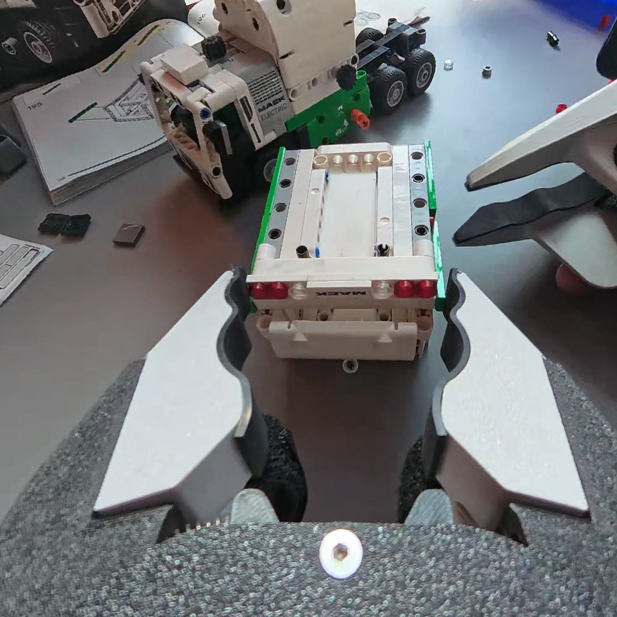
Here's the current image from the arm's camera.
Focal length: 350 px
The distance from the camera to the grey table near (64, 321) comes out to 23 cm.
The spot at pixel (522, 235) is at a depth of 17 cm.
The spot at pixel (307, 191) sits 17 cm from the camera.
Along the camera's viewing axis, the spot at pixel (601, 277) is 14 cm out.
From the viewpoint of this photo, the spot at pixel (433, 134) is 26 cm away.
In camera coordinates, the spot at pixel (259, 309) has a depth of 15 cm.
